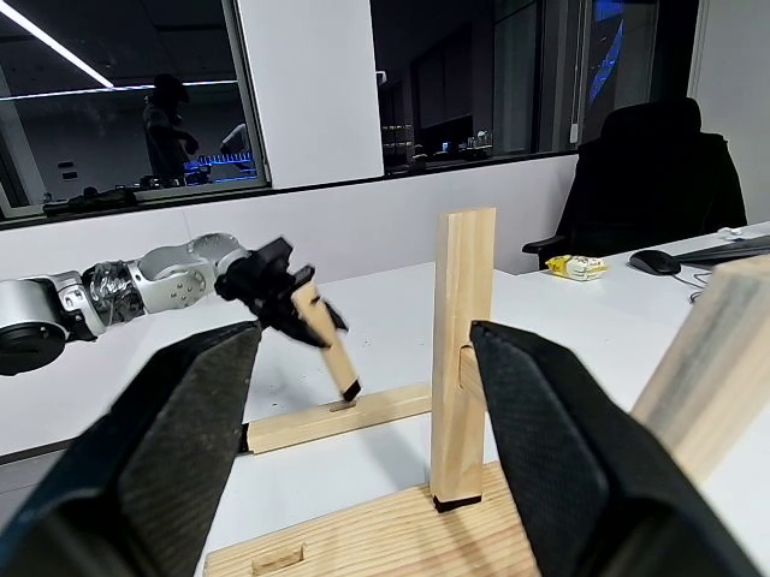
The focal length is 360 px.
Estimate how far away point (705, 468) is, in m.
0.125
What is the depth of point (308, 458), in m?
0.365
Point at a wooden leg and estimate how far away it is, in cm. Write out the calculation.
Position in the image: (466, 233)
Opposite edges: (452, 507), (467, 211)
Apparent size = sqrt((467 - 452)**2 + (507 - 211)**2) = 296 px
Physical size ~ 21.4 cm
Distance from the camera = focal length * physical size / apparent size = 360 * 21.4 / 296 = 26.0 cm
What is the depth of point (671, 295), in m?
0.633
